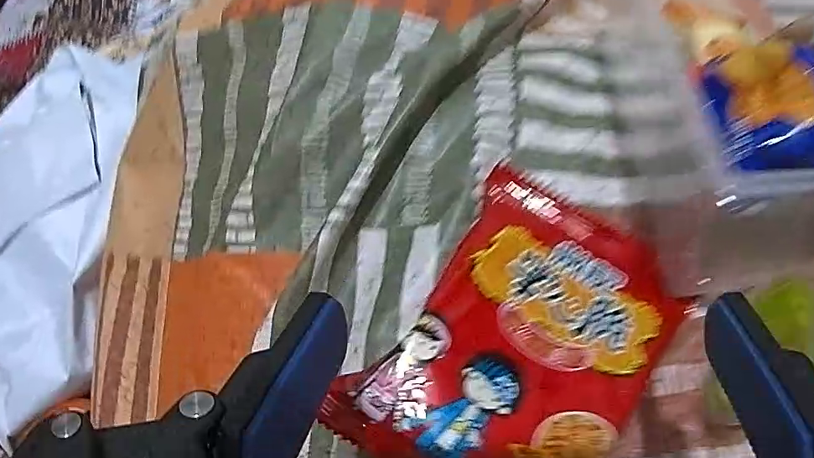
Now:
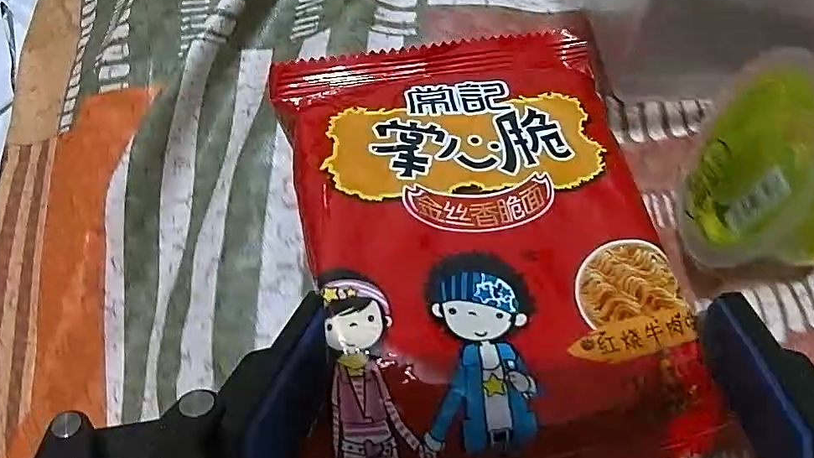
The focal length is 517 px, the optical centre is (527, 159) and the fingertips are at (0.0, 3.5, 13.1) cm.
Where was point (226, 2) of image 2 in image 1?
[346, 198]
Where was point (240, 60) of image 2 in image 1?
[358, 238]
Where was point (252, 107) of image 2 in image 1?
[373, 283]
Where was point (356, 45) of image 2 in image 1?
[461, 237]
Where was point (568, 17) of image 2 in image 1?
[633, 211]
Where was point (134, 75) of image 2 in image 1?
[260, 242]
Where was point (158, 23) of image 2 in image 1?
[279, 198]
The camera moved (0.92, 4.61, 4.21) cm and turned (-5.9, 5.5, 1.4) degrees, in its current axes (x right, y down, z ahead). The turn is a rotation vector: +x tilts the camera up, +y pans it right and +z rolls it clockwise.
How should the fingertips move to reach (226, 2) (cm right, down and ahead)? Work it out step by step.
Match in image 1: (346, 198)
Lens distortion: too large to triangulate
Depth by eye ≈ 13.8 cm
Right of the camera ≈ -9.5 cm
Down from the camera ≈ -5.0 cm
From the fingertips = (right, down, depth) - fingertips = (-9.5, -5.0, 13.8) - (0.0, 3.5, 13.1) = (-9.5, -8.5, 0.7) cm
Would closing now pinch that exact spot? no
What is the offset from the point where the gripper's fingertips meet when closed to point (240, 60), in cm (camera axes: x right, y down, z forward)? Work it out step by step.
Match in image 1: (358, 238)
Lens distortion: too large to triangulate
Depth by eye ≈ 14.9 cm
Right of the camera ≈ -9.5 cm
Down from the camera ≈ -3.3 cm
From the fingertips = (right, down, depth) - fingertips = (-9.5, -3.3, 14.9) - (0.0, 3.5, 13.1) = (-9.5, -6.8, 1.8) cm
Would closing now pinch that exact spot? no
